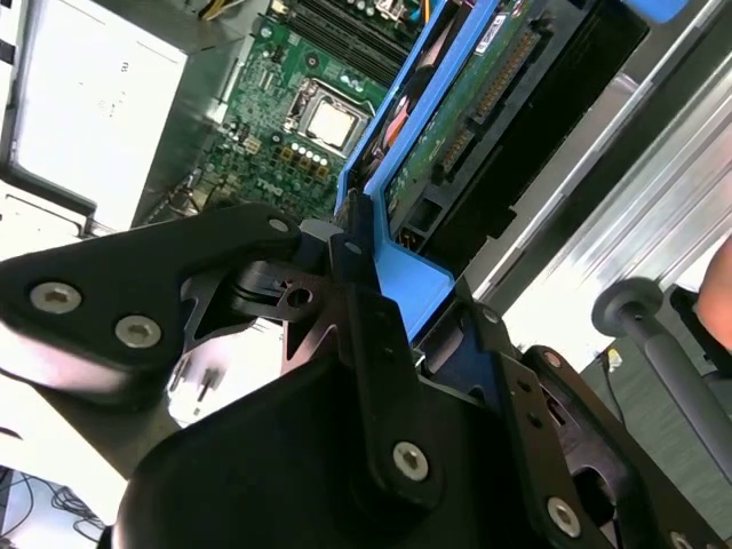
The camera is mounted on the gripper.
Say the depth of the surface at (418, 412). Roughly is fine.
Roughly 74 millimeters
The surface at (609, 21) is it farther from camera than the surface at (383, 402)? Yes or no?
Yes
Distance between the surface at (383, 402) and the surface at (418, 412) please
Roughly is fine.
Roughly 6 millimeters
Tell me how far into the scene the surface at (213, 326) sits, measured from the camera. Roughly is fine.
Roughly 99 millimeters
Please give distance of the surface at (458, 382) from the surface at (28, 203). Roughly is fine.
Roughly 301 millimeters
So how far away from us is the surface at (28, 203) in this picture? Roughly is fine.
Roughly 284 millimeters
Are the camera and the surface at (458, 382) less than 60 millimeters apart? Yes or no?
No
